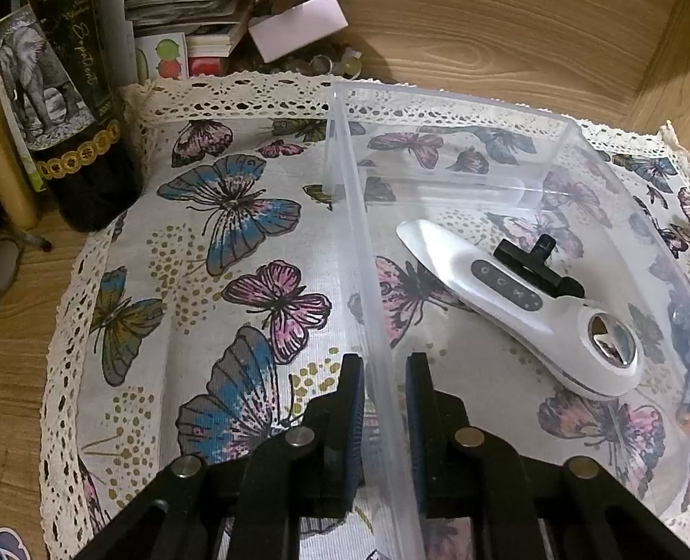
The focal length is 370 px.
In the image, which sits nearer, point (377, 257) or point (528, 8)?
point (377, 257)

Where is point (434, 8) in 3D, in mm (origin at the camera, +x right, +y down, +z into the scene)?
(80, -268, 288)

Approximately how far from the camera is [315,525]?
121 millimetres

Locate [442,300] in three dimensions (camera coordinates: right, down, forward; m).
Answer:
(0.051, 0.011, 0.191)

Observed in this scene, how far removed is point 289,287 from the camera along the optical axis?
0.614 ft

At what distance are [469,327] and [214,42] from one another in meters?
0.244

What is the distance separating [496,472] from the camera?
6.3 centimetres

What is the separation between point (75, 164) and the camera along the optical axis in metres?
0.170

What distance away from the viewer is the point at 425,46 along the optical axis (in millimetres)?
322

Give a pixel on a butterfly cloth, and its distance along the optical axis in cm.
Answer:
(219,268), 19.0 cm

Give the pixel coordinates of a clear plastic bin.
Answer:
[364,220]

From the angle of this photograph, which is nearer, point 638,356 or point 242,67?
point 638,356

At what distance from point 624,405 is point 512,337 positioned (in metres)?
0.081

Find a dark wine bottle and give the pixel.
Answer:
(62,81)

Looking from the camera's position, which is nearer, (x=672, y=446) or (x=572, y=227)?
(x=672, y=446)

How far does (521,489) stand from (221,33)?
28.3 centimetres

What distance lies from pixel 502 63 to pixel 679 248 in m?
0.277

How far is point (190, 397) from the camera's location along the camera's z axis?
146mm

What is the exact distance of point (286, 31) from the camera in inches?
9.21

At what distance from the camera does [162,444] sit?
0.424 feet
